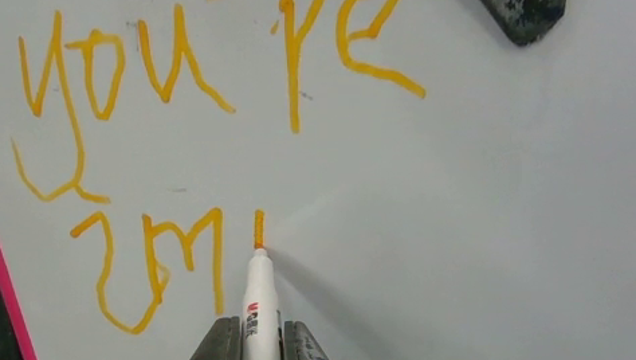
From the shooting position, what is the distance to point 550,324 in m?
0.169

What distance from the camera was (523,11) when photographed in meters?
0.144

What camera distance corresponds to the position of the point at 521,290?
0.551ft

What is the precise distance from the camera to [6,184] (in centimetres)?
19.8

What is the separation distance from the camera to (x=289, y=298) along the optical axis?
187 millimetres

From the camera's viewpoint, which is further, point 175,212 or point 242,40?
point 175,212

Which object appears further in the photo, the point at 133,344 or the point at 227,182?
the point at 133,344

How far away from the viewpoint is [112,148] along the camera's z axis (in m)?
0.185

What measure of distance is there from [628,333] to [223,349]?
0.384 feet

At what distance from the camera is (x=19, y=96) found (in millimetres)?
186

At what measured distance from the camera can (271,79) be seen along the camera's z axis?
0.549 feet

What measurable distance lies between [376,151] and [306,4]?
0.143ft

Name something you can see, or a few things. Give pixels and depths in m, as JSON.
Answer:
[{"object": "marker", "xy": [259, 308], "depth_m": 0.141}]

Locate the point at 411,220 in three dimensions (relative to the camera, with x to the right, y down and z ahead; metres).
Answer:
(0.026, 0.012, 0.170)

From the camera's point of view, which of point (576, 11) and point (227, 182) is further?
point (227, 182)

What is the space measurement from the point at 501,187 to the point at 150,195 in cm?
10.7

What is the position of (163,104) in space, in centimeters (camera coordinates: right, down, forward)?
(-4.7, -2.3, 17.6)

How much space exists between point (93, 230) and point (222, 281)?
0.161 ft
